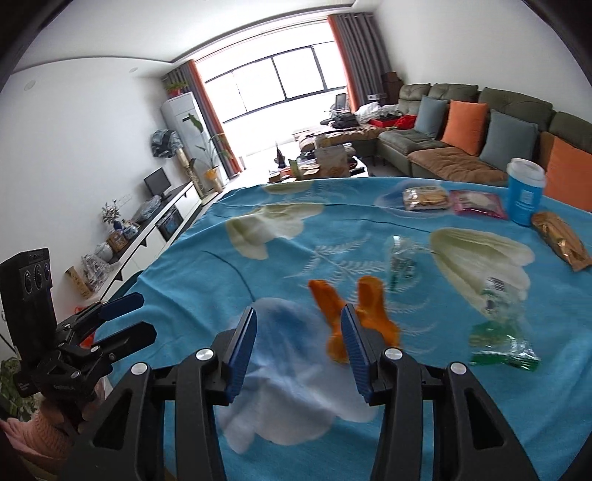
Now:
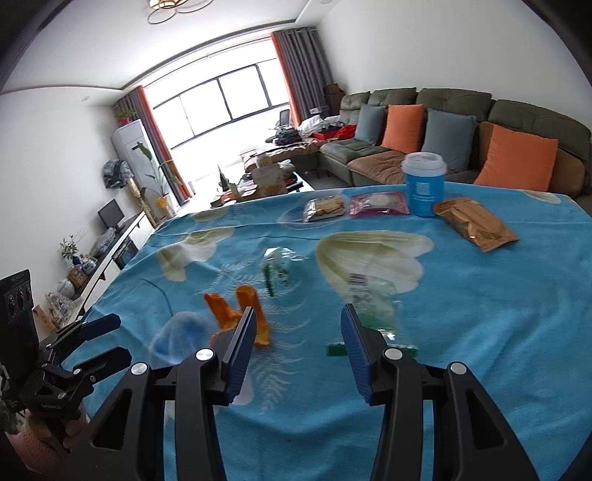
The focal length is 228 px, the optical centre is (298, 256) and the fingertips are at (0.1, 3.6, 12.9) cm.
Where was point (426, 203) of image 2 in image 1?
[526, 212]
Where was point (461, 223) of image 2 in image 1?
[556, 238]
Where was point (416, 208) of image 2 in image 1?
[516, 215]
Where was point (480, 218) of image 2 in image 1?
[568, 237]
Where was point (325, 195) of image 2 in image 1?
[424, 184]
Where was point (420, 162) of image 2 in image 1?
[526, 169]
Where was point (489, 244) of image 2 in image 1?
[577, 264]
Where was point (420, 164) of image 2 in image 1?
[527, 172]
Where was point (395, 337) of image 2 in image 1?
[524, 346]
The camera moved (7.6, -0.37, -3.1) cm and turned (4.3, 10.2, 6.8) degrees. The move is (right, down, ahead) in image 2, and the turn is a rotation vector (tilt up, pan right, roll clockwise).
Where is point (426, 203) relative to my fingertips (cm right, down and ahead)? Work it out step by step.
In image 1: (526, 212)
Lens distortion: too large to triangulate
Estimated depth ≈ 24.9 cm
Right of the camera ≈ 16.1 cm
Down from the camera ≈ -6.7 cm
Offset = (right, down, depth) - fingertips = (16.1, -6.7, 24.9) - (0.1, 3.6, 12.9) = (16.0, -10.3, 12.0) cm
Would the fingertips close on that exact spot? no
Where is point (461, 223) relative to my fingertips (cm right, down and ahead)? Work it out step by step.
In image 1: (556, 238)
Lens distortion: too large to triangulate
Estimated depth ≈ 21.4 cm
Right of the camera ≈ 19.1 cm
Down from the camera ≈ -3.9 cm
Offset = (right, down, depth) - fingertips = (19.1, -3.9, 21.4) - (0.1, 3.6, 12.9) = (19.0, -7.5, 8.5) cm
Would the fingertips close on that exact spot? no
